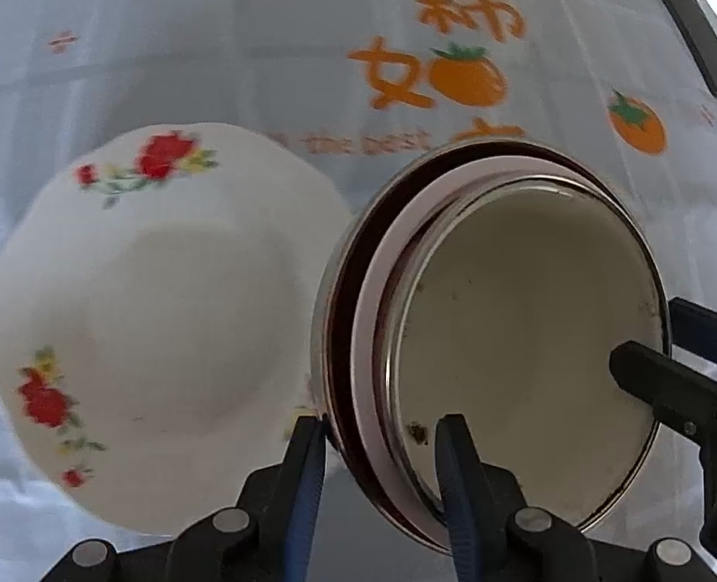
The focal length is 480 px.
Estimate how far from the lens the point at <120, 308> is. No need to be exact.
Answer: Approx. 0.20 m.
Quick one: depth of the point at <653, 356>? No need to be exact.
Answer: Approx. 0.13 m.
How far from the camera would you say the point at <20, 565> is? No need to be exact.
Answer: Approx. 0.18 m.
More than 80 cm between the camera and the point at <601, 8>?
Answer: No.
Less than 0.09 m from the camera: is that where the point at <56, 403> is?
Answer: No.
